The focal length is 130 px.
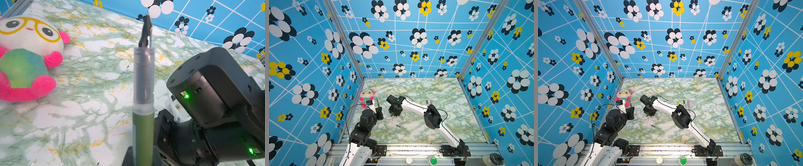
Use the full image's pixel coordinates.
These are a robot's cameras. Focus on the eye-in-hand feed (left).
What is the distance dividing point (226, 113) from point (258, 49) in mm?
873

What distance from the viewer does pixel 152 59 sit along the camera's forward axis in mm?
59

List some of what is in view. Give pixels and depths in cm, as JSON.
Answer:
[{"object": "dark green pen", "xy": [143, 131], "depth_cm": 6.7}]

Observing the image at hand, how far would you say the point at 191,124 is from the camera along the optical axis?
0.596ft

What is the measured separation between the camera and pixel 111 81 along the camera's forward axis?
367mm

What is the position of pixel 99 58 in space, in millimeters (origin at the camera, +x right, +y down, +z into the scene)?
(-94, -70, 395)

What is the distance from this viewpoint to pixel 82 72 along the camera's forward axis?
14.01 inches

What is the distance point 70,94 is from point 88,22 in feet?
0.854

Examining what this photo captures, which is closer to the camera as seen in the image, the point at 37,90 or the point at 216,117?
the point at 216,117

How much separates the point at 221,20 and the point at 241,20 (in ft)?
0.305

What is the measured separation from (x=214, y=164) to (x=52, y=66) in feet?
1.106

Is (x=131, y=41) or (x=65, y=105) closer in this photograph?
(x=65, y=105)

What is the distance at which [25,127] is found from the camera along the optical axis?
26.5 cm

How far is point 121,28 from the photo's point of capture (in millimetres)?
496

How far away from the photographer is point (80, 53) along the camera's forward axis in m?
0.385

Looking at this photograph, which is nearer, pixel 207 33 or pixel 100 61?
pixel 100 61

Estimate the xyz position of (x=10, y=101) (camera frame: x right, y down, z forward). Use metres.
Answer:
(-0.219, 0.030, 0.259)

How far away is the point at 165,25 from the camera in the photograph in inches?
24.02
